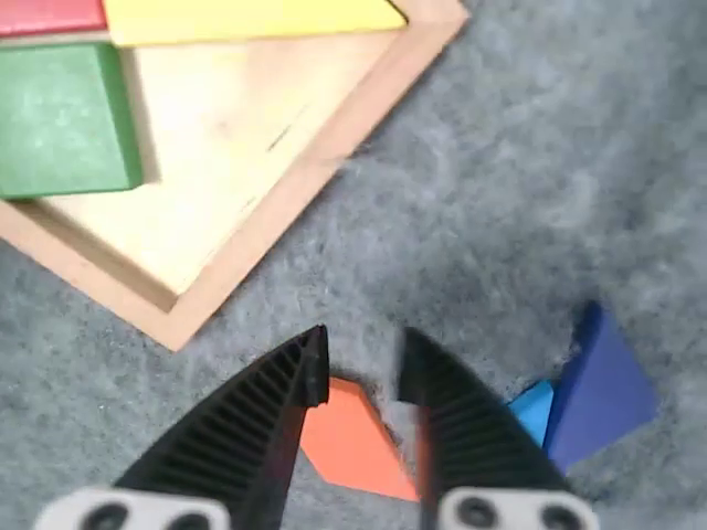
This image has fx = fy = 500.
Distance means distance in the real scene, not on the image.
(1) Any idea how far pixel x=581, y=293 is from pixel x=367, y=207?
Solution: Around 71 mm
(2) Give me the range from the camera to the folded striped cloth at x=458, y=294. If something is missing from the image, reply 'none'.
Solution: none
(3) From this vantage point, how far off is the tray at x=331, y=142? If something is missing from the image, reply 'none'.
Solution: Around 127 mm
